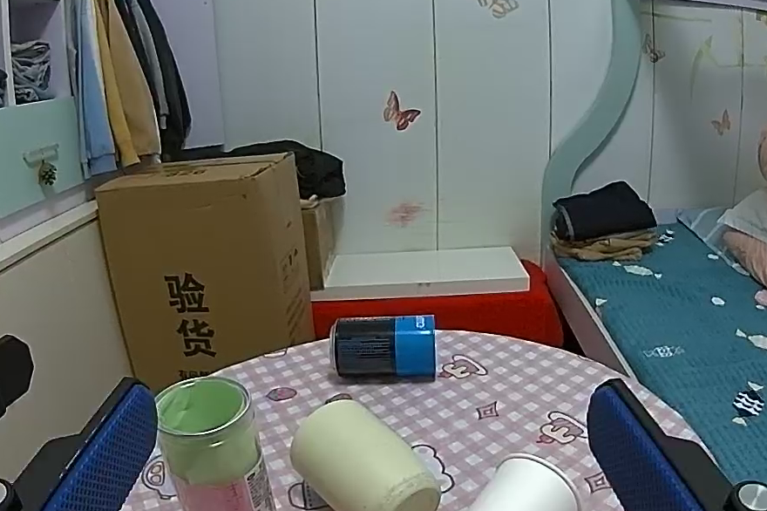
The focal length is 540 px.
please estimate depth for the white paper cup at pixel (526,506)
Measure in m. In this image, the depth of the white paper cup at pixel (526,506) is roughly 0.306 m.
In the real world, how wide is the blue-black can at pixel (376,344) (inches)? The width across the blue-black can at pixel (376,344) works out to 2.5 in.
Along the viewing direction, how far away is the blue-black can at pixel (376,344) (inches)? The blue-black can at pixel (376,344) lies at roughly 22.0 in from the camera.
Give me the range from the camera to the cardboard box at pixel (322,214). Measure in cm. Looking through the camera, the cardboard box at pixel (322,214) is about 171.6 cm away.
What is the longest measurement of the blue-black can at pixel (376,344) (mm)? Measured along its longest side, the blue-black can at pixel (376,344) is about 109 mm.
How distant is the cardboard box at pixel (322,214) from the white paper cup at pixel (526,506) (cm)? The Euclidean distance from the white paper cup at pixel (526,506) to the cardboard box at pixel (322,214) measures 145.0 cm.
